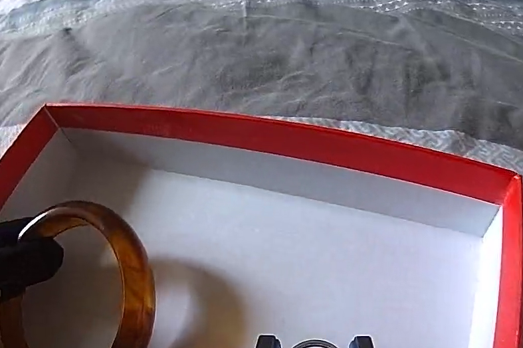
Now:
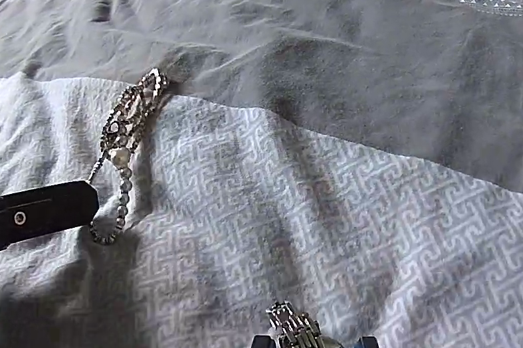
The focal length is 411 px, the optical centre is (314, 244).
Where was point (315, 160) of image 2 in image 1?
out of view
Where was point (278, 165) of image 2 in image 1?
out of view
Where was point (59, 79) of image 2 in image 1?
out of view
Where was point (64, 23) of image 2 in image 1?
out of view
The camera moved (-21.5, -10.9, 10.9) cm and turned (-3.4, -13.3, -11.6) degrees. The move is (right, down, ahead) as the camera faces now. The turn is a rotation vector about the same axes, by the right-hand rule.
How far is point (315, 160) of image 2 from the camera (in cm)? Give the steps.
Match in image 1: out of view, so can't triangulate
Depth ≈ 15.8 cm
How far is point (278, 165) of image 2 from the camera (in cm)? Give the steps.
Match in image 1: out of view, so can't triangulate
Depth ≈ 15.9 cm
